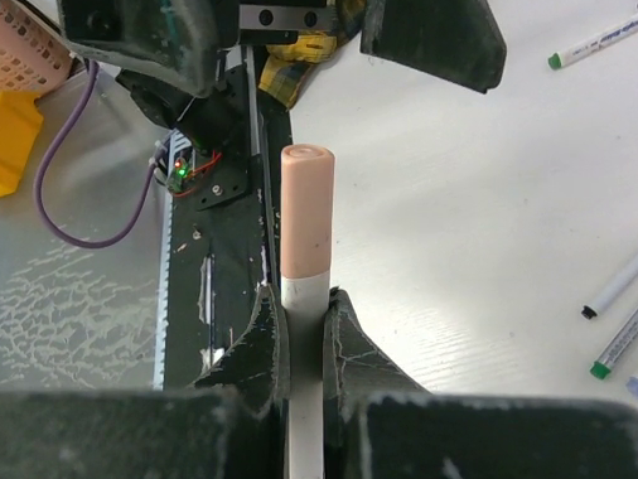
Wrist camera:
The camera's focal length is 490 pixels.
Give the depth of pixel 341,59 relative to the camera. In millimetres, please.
About 544 millimetres
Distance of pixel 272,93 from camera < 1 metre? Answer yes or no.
Yes
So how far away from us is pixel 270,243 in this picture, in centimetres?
About 47.9 centimetres
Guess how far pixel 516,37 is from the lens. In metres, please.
About 0.450 metres
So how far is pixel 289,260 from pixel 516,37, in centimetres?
About 42.8 centimetres
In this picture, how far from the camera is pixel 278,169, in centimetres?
About 51.9 centimetres
